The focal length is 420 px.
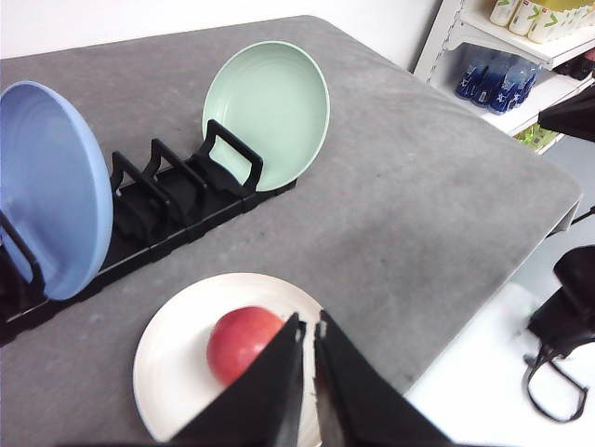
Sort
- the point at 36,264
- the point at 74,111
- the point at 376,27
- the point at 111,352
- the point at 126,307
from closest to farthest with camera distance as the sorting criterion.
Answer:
the point at 74,111 → the point at 36,264 → the point at 111,352 → the point at 126,307 → the point at 376,27

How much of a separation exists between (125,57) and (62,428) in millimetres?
650

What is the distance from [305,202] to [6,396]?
1.336 ft

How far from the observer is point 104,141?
2.015ft

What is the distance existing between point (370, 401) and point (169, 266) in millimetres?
453

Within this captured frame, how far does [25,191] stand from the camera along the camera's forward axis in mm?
442

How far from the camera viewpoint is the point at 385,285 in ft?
1.799

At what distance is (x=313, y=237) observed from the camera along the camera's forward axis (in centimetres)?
57.9

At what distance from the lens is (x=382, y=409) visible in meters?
0.076

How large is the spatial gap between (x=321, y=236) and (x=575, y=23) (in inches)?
62.10

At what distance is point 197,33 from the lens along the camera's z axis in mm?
915

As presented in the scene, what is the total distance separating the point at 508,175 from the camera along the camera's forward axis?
80.2 cm

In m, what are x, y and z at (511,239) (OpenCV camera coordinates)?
(0.320, 0.027, 0.672)

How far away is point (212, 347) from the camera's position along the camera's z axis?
15.21 inches

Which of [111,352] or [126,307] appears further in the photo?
[126,307]

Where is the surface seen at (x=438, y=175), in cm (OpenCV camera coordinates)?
(22.8, -8.3, 74.9)

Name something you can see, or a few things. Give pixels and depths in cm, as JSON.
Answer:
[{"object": "white plate", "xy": [178, 348], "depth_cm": 42.1}, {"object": "pomegranate", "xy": [240, 341], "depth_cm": 37.9}]

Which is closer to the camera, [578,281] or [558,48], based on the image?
[578,281]
